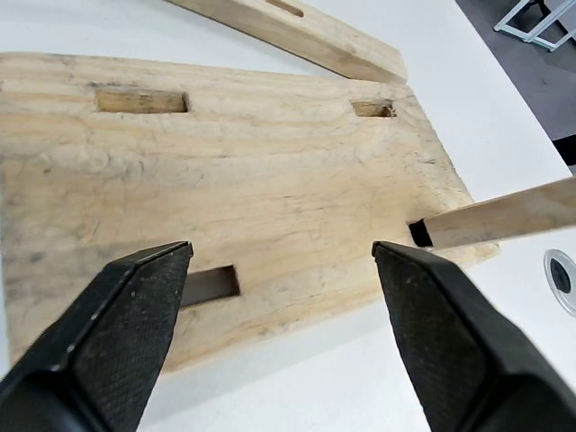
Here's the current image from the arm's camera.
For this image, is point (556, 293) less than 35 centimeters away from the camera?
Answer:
yep
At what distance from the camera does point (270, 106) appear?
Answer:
From the viewpoint of this photo, point (270, 106) is 15.5 centimeters away.
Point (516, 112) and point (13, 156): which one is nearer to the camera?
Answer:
Between point (516, 112) and point (13, 156), the one closer to the camera is point (13, 156).
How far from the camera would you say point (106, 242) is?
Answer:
In camera coordinates, point (106, 242) has a depth of 10.2 centimeters.
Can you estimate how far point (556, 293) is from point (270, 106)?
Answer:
The distance from point (270, 106) to point (556, 293) is 27.5 centimeters.
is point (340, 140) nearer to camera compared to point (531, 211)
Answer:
nope
